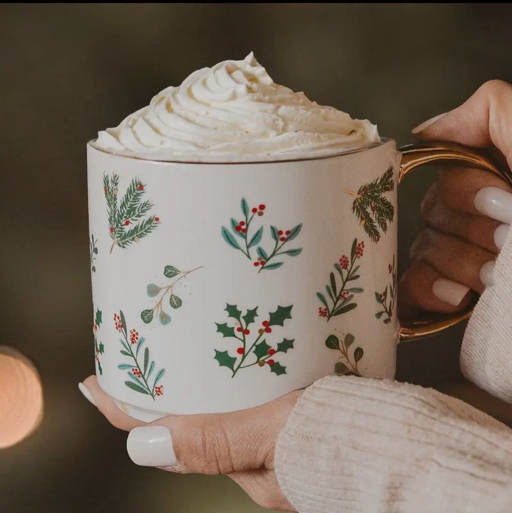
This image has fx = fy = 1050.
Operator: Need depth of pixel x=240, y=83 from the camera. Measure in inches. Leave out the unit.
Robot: 12.4
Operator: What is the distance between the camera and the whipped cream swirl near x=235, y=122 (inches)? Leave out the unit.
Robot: 12.0
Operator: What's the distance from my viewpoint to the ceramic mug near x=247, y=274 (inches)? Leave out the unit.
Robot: 11.8
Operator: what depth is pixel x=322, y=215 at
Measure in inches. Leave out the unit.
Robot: 11.9
